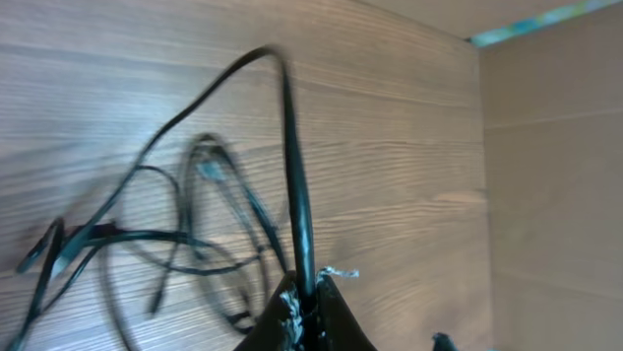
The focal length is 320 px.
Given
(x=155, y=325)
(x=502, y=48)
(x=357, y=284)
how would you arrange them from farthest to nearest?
1. (x=502, y=48)
2. (x=357, y=284)
3. (x=155, y=325)

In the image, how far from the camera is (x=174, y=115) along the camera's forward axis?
0.386 metres

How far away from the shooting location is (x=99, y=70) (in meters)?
0.341

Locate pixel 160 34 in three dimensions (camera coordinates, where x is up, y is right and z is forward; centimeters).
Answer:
(16.8, -17.9, 37.8)

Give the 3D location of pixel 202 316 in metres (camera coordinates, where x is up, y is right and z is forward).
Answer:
(-0.177, -0.137, 0.400)

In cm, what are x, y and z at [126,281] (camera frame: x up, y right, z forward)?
(-11.7, -20.5, 35.2)

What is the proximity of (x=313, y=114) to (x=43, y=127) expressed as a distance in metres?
0.336

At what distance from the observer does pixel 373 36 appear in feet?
1.963

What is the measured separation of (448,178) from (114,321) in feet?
2.229

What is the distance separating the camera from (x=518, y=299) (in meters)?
0.809

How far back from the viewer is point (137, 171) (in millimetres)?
361

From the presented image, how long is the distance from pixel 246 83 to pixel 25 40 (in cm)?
23.0

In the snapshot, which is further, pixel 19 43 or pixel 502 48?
pixel 502 48

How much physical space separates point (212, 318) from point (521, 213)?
763 mm

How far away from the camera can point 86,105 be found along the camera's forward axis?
33.3 centimetres

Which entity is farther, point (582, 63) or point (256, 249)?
point (582, 63)

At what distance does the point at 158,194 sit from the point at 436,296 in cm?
61.3

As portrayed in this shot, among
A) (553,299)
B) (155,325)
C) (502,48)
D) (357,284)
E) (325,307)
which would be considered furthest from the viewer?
(502,48)

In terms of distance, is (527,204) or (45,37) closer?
(45,37)

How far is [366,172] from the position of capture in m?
0.580

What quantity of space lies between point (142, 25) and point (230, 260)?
0.305m

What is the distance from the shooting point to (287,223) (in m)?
0.477

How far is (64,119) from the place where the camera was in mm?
322
